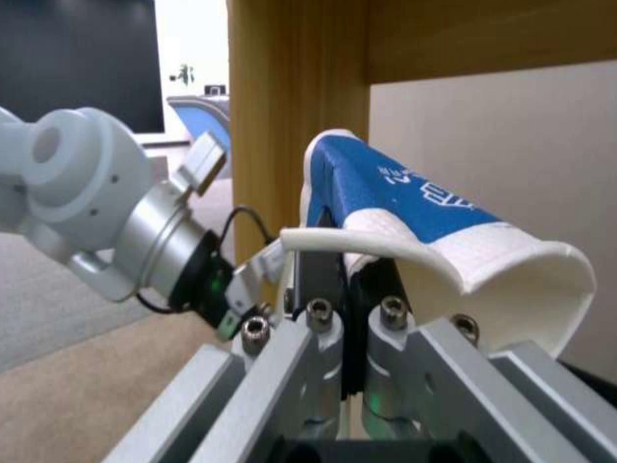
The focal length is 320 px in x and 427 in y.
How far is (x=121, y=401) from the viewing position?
0.70 m

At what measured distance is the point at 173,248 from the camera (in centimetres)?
28.0

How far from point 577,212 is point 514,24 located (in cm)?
41.2

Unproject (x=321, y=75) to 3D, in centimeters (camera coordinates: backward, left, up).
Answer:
(-64.4, -2.7, 23.6)

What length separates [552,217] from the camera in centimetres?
77.1

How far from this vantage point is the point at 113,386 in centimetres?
73.8

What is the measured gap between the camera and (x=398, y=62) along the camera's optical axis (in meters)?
0.68

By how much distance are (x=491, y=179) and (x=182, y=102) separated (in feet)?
15.02

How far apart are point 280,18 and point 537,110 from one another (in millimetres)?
630

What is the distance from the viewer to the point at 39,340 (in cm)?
87.3

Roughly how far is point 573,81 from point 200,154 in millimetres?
819

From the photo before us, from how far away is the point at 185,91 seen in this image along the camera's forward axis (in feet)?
15.02

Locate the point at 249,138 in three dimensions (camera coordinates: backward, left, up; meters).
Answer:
(-0.564, 0.104, 0.124)

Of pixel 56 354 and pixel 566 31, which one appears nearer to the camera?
pixel 566 31

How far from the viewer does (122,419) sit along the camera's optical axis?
2.175ft

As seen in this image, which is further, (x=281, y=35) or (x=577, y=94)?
(x=577, y=94)

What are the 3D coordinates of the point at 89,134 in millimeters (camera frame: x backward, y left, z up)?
(-247, 171, 57)

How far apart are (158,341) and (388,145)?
0.84 meters

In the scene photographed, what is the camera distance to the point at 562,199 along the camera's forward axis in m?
0.75

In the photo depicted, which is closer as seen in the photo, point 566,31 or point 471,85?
point 566,31

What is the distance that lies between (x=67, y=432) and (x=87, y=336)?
0.31m

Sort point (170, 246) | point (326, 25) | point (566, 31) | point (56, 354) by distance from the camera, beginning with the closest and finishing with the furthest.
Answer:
point (170, 246), point (566, 31), point (326, 25), point (56, 354)

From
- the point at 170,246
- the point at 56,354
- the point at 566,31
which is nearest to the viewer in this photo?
the point at 170,246
